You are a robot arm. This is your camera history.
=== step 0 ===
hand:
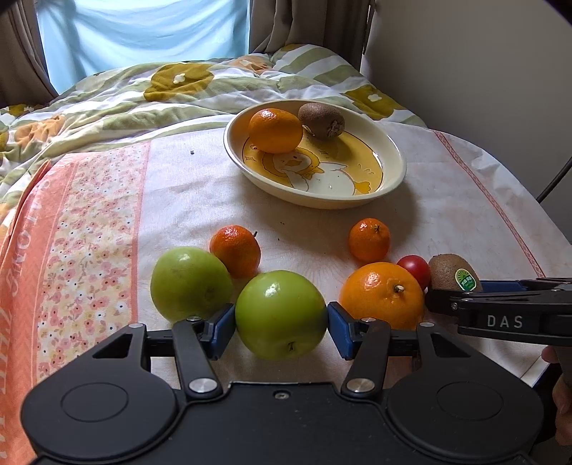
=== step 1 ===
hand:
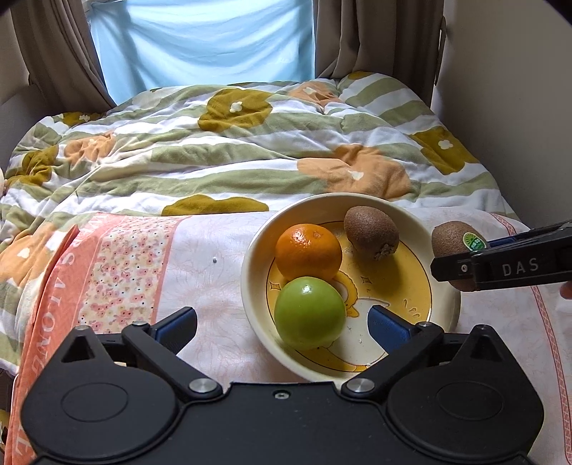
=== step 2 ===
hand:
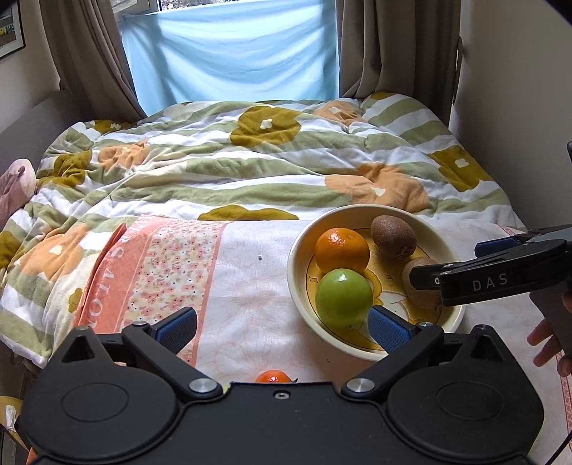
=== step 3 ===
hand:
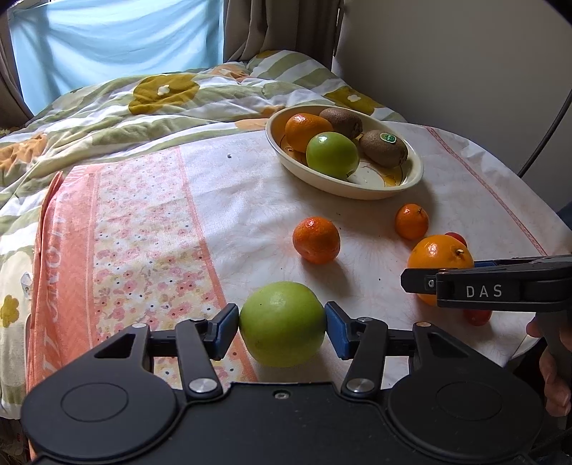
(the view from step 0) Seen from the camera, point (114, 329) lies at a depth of 16.6cm.
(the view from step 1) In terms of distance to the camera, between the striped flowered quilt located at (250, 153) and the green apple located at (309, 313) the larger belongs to the striped flowered quilt.
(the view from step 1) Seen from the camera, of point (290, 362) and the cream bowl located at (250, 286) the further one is the cream bowl located at (250, 286).
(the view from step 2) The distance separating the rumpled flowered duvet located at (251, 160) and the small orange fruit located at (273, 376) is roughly 68.8cm.
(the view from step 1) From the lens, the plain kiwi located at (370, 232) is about 23.6cm away.
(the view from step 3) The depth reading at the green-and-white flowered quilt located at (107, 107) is 70.9cm.
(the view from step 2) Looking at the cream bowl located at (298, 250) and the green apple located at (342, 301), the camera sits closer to the green apple.
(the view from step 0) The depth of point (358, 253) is 20.9cm.
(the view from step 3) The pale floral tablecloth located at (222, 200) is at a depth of 25.9cm.
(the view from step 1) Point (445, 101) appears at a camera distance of 96.4cm.
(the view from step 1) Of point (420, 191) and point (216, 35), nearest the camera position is point (420, 191).
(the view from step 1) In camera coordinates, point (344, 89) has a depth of 96.6cm.
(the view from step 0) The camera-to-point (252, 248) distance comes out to 18.7cm.
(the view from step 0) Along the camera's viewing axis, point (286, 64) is 95.8cm out.
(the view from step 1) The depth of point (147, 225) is 32.6cm.
